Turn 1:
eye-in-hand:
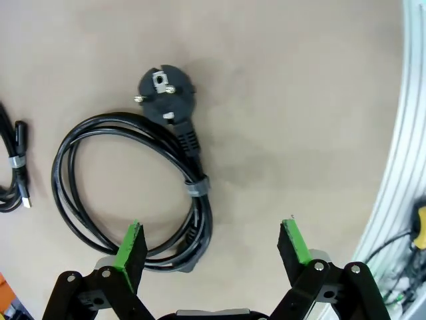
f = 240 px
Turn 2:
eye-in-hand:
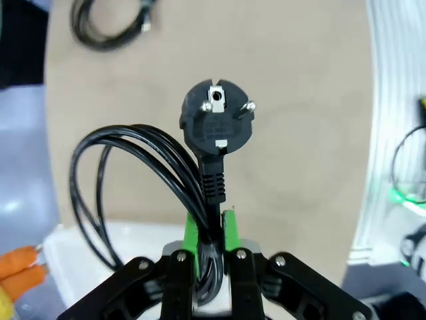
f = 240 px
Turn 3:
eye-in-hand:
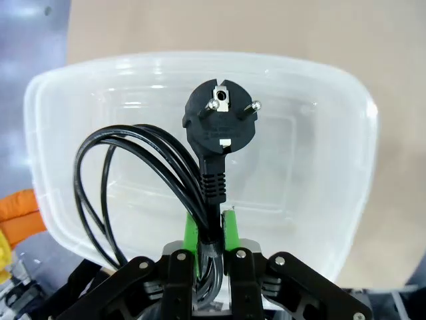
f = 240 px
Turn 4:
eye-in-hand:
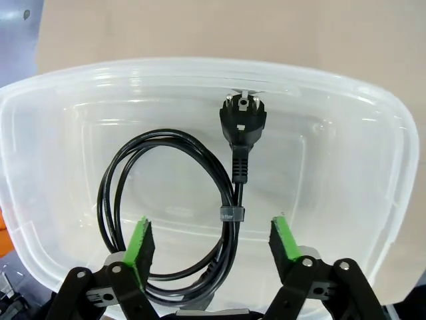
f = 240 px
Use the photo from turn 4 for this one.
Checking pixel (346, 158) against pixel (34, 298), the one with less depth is pixel (346, 158).
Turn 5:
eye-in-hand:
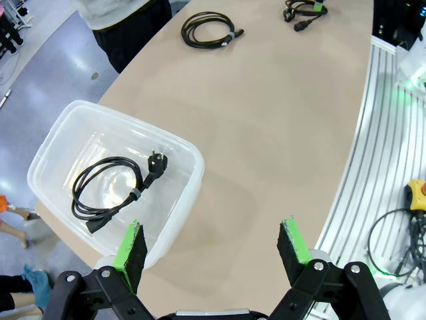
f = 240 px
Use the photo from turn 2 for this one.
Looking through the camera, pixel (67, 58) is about 36.2 cm away.
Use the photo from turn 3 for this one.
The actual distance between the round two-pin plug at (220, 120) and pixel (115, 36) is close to 25.6 cm.
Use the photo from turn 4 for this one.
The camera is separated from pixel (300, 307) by 7.3 cm.
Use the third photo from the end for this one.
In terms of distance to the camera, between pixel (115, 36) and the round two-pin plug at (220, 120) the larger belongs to pixel (115, 36).
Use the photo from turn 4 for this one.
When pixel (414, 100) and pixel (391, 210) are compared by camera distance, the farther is pixel (414, 100).
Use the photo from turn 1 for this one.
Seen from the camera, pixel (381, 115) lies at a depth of 16.9 cm.
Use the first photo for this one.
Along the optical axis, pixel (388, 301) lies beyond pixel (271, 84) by 23.6 cm.
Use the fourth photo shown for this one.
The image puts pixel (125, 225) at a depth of 28.0 cm.
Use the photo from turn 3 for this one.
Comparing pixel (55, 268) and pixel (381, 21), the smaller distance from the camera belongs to pixel (381, 21).
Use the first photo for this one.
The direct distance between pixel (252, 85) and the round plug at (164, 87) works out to 6.7 cm.
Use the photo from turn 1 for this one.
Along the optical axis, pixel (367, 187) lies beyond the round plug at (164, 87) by 5.4 cm.
